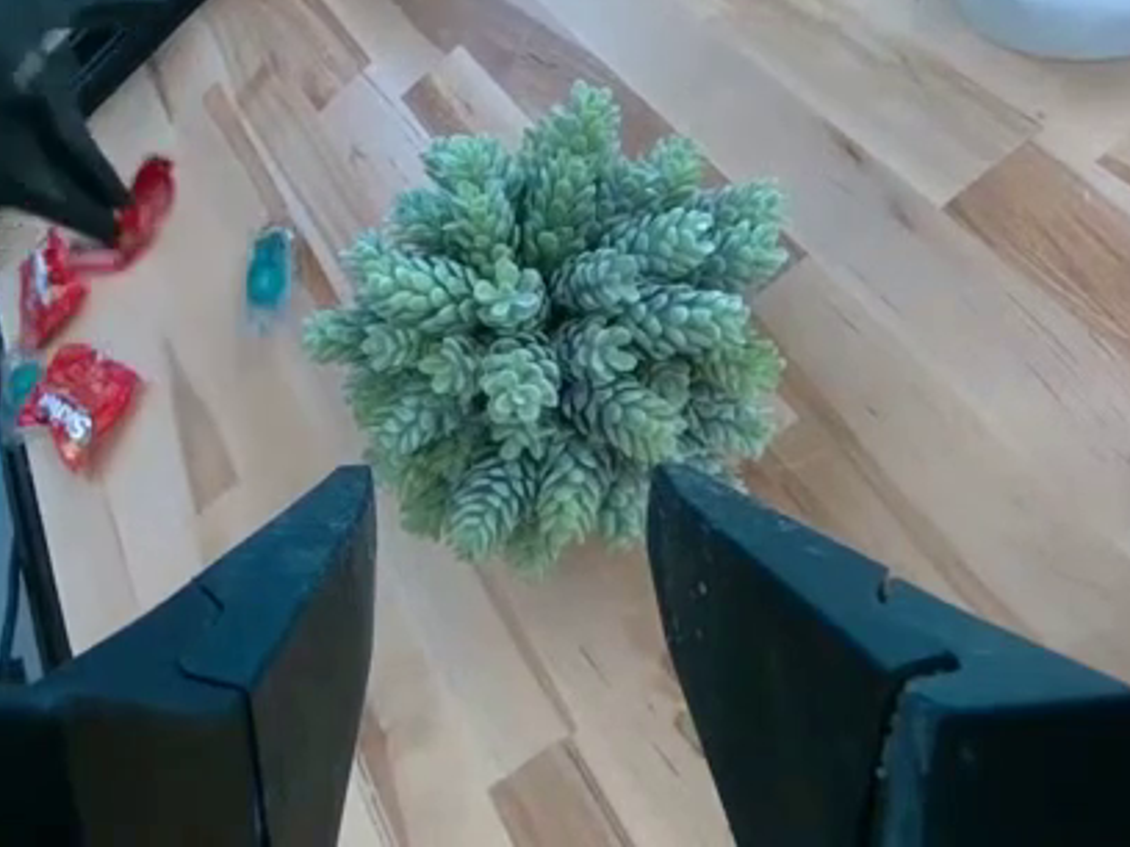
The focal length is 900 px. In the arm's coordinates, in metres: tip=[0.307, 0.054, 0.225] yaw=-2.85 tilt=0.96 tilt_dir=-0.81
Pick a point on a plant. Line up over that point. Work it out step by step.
Plant: pixel (549, 347)
Spot straight below the gripper: (863, 683)
Error right in the image ≈ -0.046 m
Error up in the image ≈ 0.081 m
Image right, in the arm's axes = (cos(yaw), sin(yaw)) = (cos(-2.85), sin(-2.85)) = (-0.958, -0.287)
Image up, in the arm's axes = (-sin(yaw), cos(yaw)) = (0.287, -0.958)
Move = error right × image right + error up × image up = -0.046 × (-0.958, -0.287) + 0.081 × (0.287, -0.958) = (0.067, -0.064) m
New position = tip + move = (0.307, 0.054) + (0.067, -0.064) = (0.374, -0.010) m
Distance to move = √(0.067² + (-0.064)²) = 0.093 m
Lined up to begin with (within 0.02 m)? 0.093 ≥ 0.02, so no
